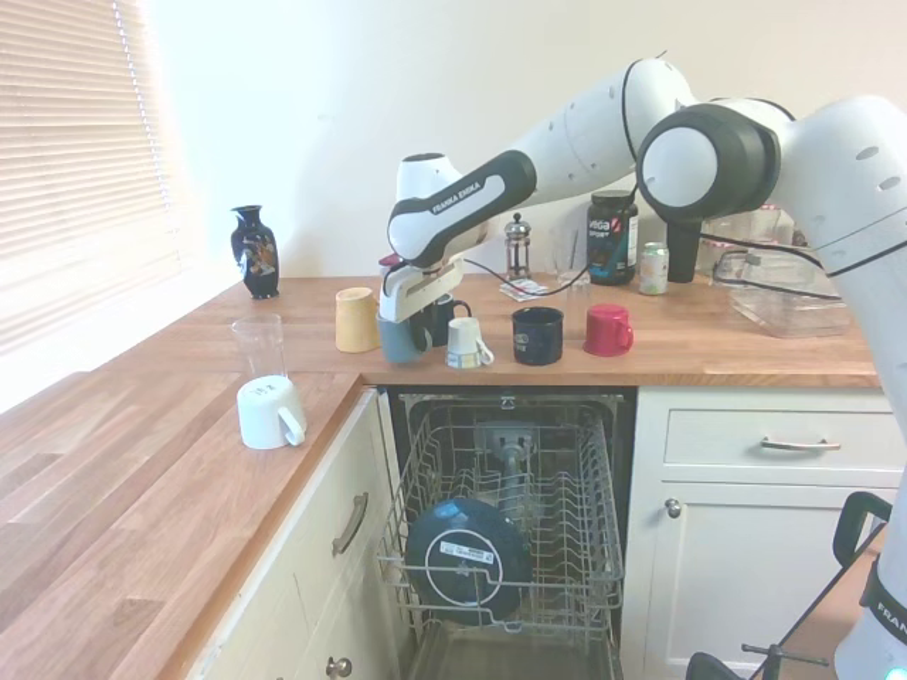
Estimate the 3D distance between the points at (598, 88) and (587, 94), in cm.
1.5
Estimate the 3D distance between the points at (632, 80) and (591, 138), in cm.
6.7
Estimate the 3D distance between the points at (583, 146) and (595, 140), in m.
0.016
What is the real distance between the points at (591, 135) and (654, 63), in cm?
8.9
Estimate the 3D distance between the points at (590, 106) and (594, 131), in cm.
2.6
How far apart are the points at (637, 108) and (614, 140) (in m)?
0.039
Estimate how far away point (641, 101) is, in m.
0.562
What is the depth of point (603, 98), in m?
0.589
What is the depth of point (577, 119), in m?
0.612
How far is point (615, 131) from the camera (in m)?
0.587
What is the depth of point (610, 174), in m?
0.635
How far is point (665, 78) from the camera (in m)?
0.556
